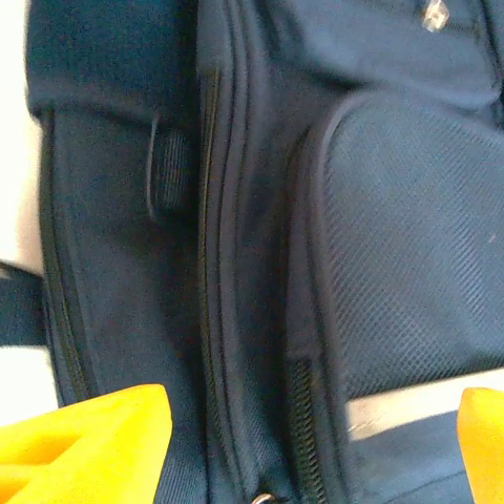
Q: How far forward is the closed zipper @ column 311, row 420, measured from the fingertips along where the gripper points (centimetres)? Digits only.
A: 1.7
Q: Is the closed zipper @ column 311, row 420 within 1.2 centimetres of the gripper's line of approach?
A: No.
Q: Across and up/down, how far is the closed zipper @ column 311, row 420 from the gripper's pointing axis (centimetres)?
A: left by 0.1; down by 2.4
